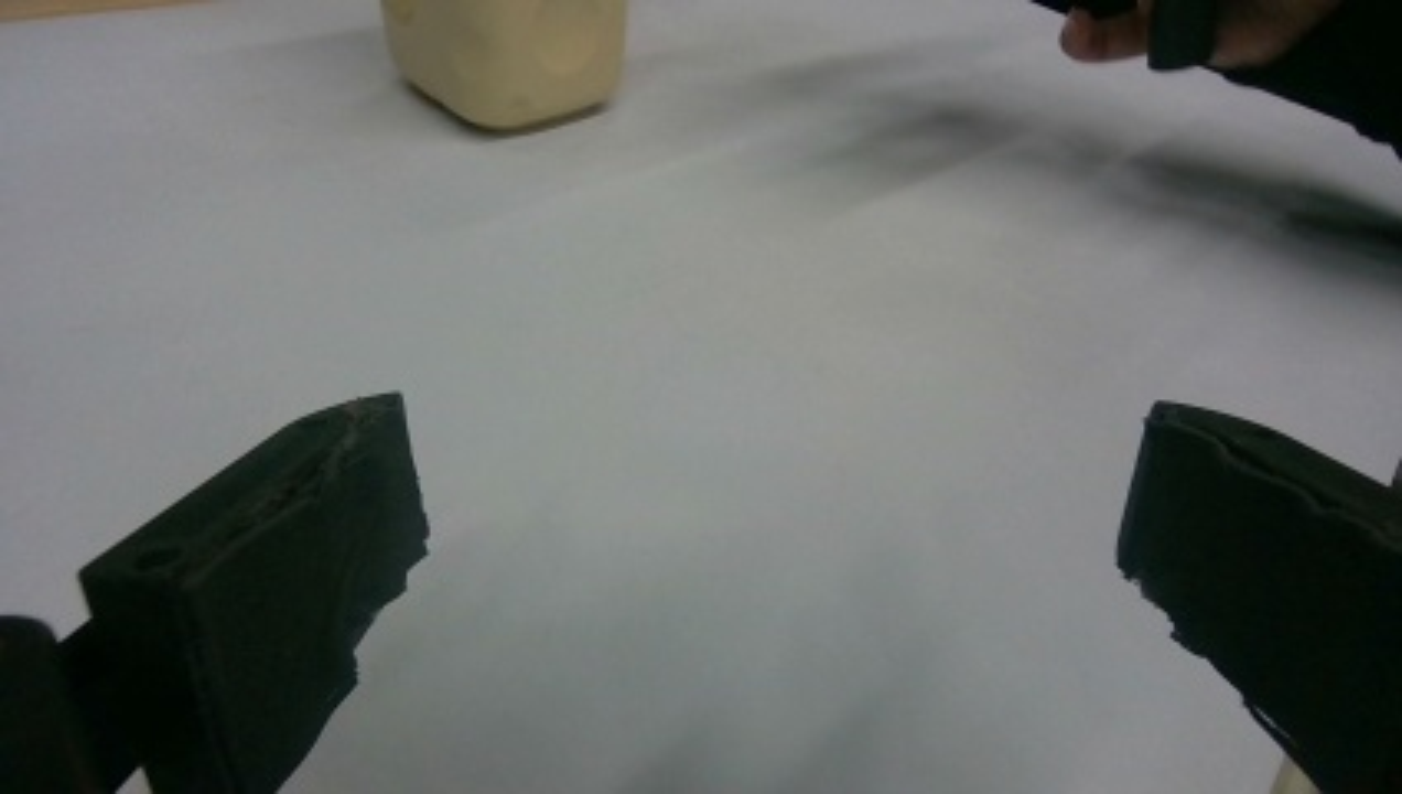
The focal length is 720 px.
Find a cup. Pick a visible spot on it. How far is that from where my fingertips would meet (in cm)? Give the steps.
Where the fingertips would meet: pixel (762, 445), depth ≈ 11.4 cm
Cup: pixel (504, 57), depth ≈ 27.2 cm
Ahead = object depth − fingertip depth = 27.2 − 11.4 = 15.8 cm
Right of the fingertips ≈ -8.5 cm
Down from the fingertips ≈ -13.7 cm
Straight-line distance = √(ahead² + right² + down²) = √(15.8² + (-8.5)² + (-13.7)²) = 22.6 cm
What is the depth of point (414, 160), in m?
0.28
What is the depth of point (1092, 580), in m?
0.19
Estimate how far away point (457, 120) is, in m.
0.30
